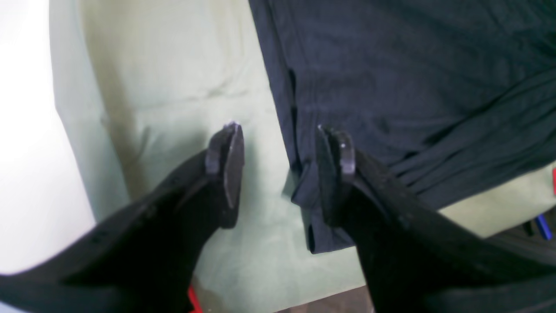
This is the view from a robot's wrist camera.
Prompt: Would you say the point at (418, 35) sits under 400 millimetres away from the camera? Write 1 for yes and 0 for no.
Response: 1

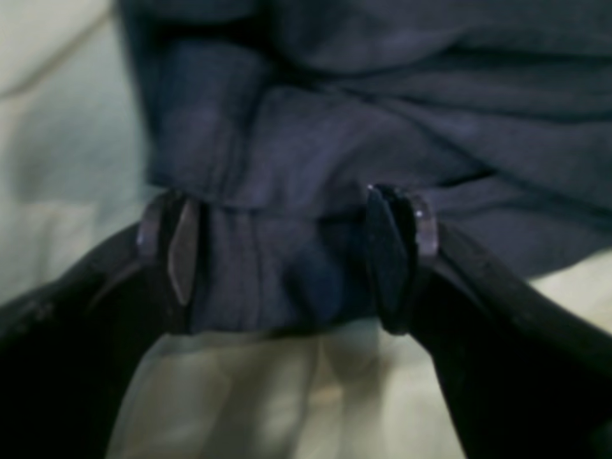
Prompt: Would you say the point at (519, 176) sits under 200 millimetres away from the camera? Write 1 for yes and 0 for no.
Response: 1

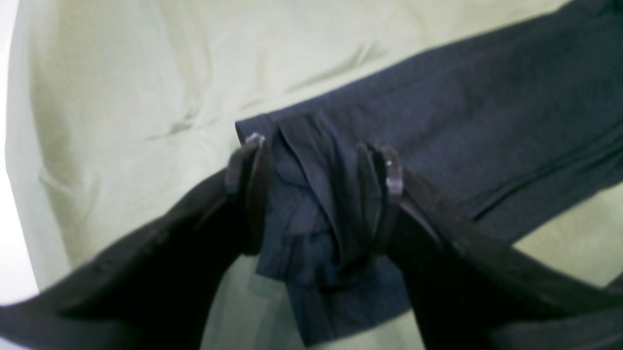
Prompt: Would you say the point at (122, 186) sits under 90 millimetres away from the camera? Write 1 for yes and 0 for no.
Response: 0

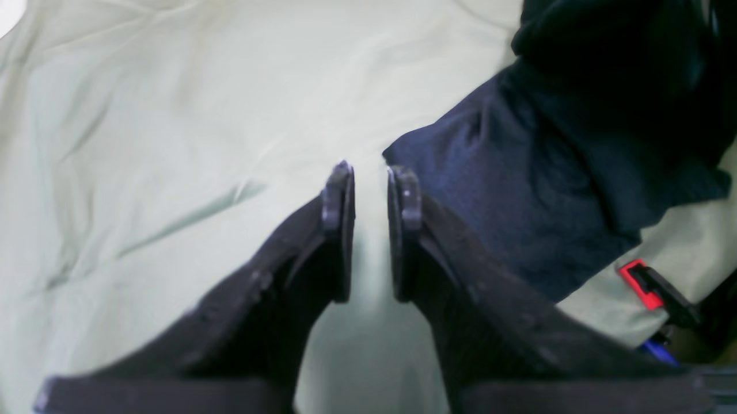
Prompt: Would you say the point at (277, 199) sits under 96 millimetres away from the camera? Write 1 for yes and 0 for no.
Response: 0

